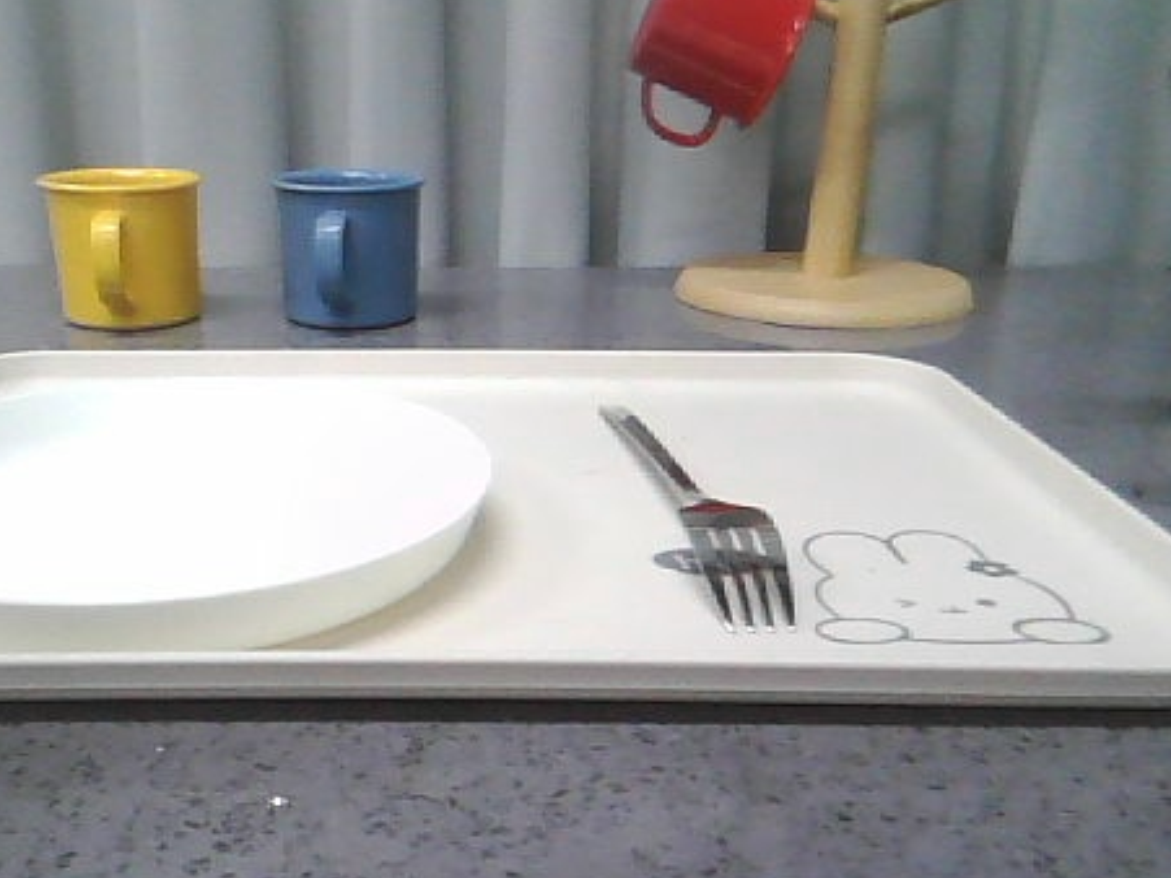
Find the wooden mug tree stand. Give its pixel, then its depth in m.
(829, 287), 0.665 m
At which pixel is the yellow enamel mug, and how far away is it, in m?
(125, 237), 0.589 m
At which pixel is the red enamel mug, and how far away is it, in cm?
(725, 48), 60.9 cm
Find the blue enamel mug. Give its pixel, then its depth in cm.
(349, 240), 59.4 cm
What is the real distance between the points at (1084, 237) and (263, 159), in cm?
49.9
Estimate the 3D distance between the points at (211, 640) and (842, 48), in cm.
51.2
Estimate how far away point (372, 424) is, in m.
0.42
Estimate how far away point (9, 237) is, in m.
0.77
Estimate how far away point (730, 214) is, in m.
0.76
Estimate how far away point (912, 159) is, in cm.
76.0
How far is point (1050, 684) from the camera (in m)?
0.26
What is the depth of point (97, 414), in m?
0.43
